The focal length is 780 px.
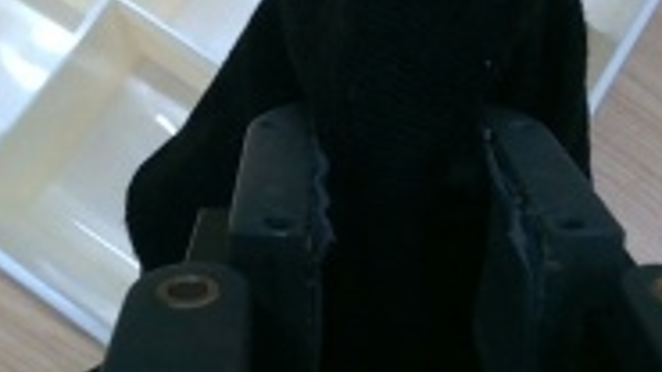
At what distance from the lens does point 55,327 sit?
0.766ft

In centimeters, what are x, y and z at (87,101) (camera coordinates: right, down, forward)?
(-7.1, -2.5, 22.6)

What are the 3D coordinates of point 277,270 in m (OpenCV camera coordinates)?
(-0.005, 0.008, 0.074)

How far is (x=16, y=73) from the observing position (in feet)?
0.798

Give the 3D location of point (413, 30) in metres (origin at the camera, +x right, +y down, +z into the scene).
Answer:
(0.010, -0.018, 0.090)

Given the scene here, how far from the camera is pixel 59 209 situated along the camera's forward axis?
0.235 meters

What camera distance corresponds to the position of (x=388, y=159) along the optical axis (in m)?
0.091

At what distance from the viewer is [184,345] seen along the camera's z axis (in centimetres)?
6.3

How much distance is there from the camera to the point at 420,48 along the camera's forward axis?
0.297 ft

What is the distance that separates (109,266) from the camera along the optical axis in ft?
0.765

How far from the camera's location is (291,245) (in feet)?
0.240

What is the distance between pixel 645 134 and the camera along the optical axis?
249 mm
